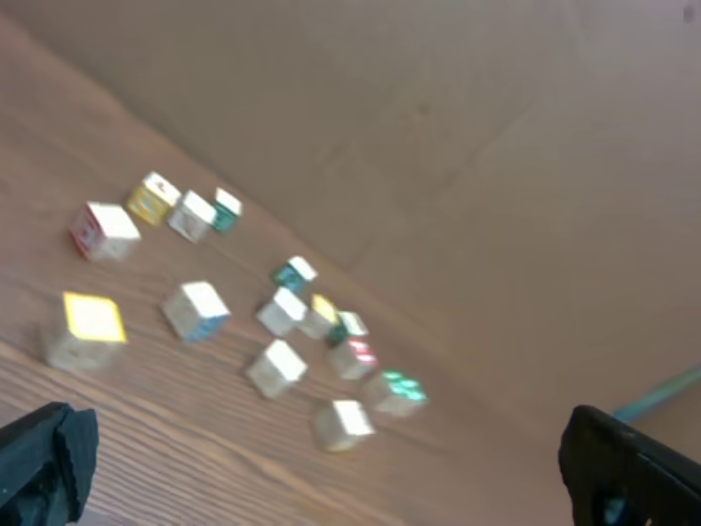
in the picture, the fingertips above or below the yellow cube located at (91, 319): below
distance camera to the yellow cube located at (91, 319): 26.4cm
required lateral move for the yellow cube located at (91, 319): left
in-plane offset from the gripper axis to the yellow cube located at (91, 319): left by 12.2cm and down by 7.2cm
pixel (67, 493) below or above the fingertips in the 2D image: below
